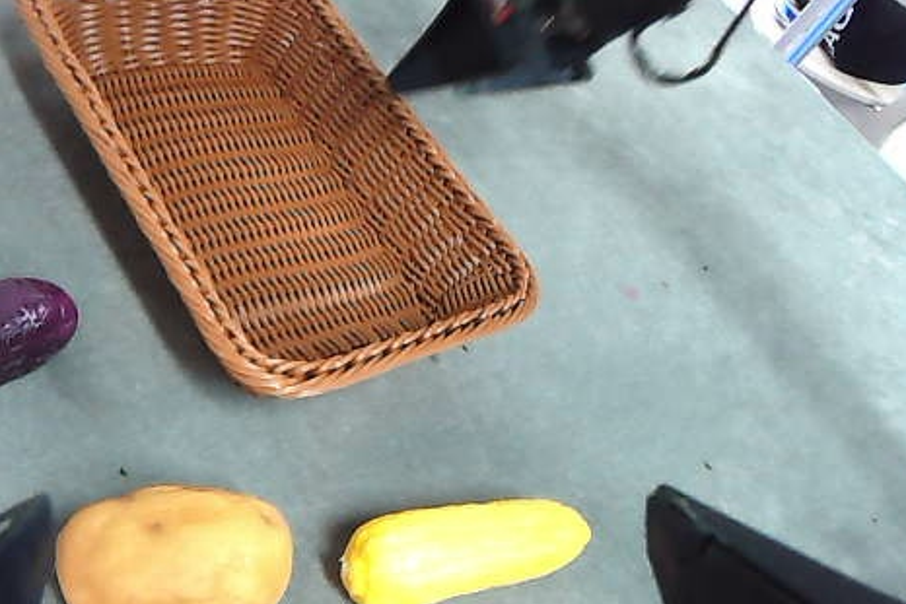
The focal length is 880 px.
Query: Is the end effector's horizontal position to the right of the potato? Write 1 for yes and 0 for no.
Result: 1
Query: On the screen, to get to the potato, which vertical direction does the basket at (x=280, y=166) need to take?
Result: down
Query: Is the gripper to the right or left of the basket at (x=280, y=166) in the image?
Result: right
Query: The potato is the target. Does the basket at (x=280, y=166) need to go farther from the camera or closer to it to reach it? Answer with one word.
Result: closer
